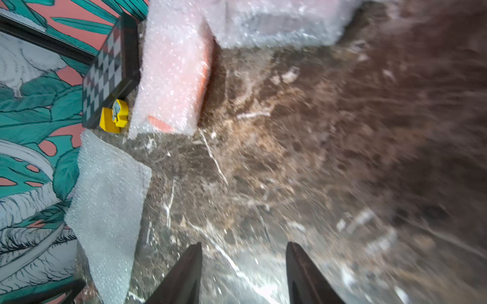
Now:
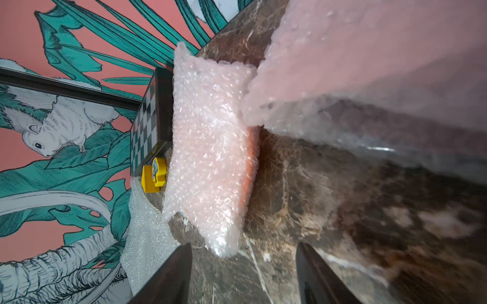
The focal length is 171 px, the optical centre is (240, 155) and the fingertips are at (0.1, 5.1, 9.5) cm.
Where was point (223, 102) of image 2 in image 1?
[188, 20]
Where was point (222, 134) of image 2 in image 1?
[187, 45]
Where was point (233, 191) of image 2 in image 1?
[193, 85]
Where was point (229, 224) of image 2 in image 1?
[190, 107]
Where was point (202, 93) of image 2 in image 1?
[174, 14]
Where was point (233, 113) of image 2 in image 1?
[195, 29]
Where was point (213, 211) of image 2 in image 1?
[178, 100]
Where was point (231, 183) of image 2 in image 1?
[192, 78]
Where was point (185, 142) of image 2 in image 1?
[155, 61]
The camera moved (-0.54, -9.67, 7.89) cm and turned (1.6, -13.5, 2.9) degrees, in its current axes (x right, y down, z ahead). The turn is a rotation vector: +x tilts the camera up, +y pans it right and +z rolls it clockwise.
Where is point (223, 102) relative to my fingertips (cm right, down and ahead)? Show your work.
In image 1: (188, 20)
Lens distortion: small, but non-square pixels can throw off triangulation
Depth ~ 12.4 cm
Right of the camera ~ -1.3 cm
Down from the camera ~ -3.6 cm
From the fingertips = (right, down, depth) - fingertips = (-1.3, -3.6, 12.4) - (0.1, 5.1, 9.5) = (-1.4, -8.7, 2.9) cm
Would closing now pinch that exact spot? no
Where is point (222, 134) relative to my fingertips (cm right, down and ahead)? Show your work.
In image 1: (187, 45)
Lens distortion: small, but non-square pixels can throw off triangulation
Depth ~ 13.4 cm
Right of the camera = (x - centre x) * depth / focal length = (222 - 240) * 13.4 / 171 = -1.4 cm
Down from the camera = (y - centre y) * depth / focal length = (134 - 155) * 13.4 / 171 = -1.6 cm
From the fingertips = (right, down, depth) - fingertips = (-1.4, -1.6, 13.4) - (0.1, 5.1, 9.5) = (-1.5, -6.7, 3.9) cm
Would closing now pinch that exact spot? no
